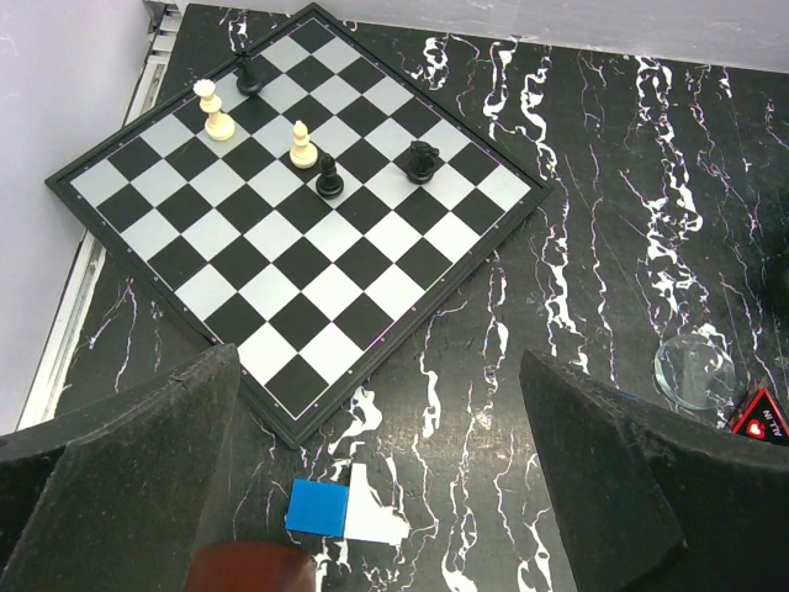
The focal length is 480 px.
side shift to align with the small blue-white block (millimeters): left: 43
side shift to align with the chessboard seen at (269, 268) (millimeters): left: 93
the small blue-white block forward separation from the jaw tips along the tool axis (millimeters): 19
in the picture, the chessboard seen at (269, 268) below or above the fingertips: above
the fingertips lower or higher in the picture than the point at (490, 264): lower
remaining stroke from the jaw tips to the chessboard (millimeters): 190
